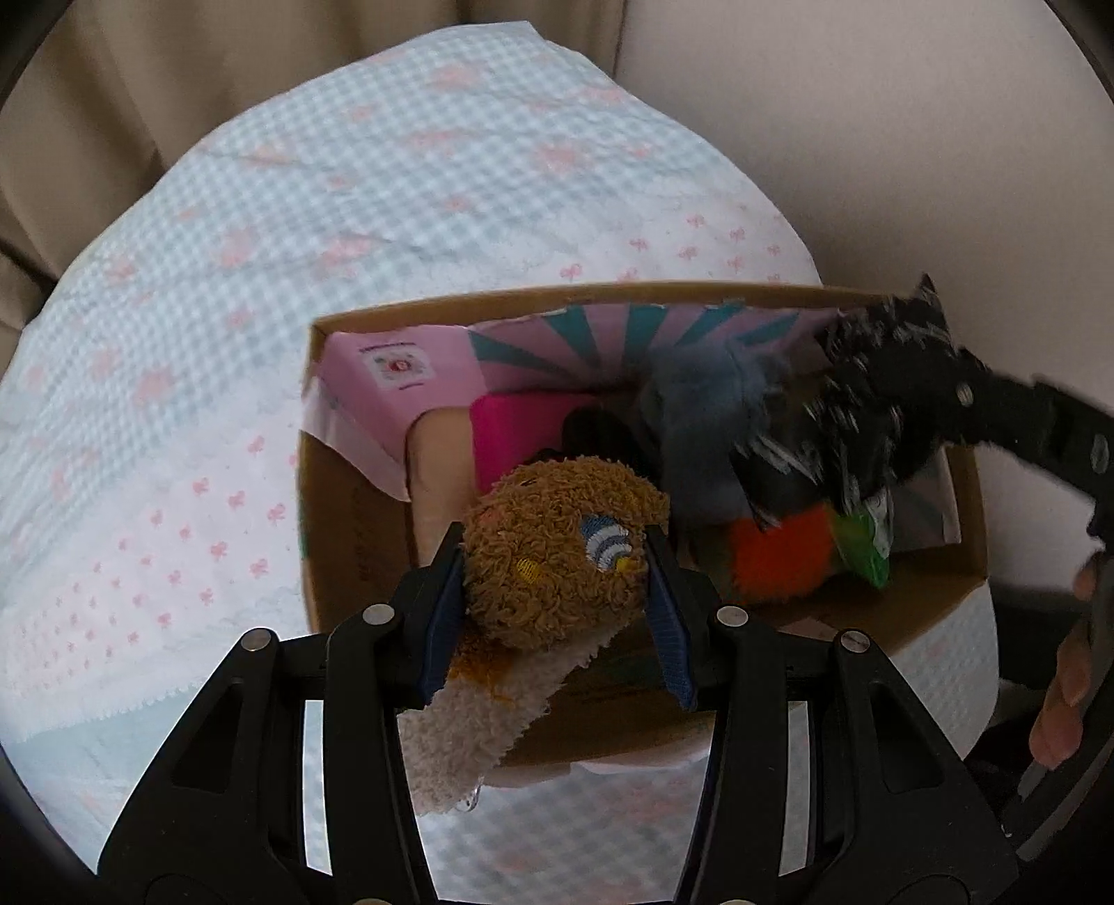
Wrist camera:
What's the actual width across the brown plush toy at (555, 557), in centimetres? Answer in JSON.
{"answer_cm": 4.5}

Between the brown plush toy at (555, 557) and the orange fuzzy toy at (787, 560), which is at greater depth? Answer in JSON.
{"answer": "orange fuzzy toy"}

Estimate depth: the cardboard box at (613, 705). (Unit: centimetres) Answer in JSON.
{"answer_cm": 15.0}

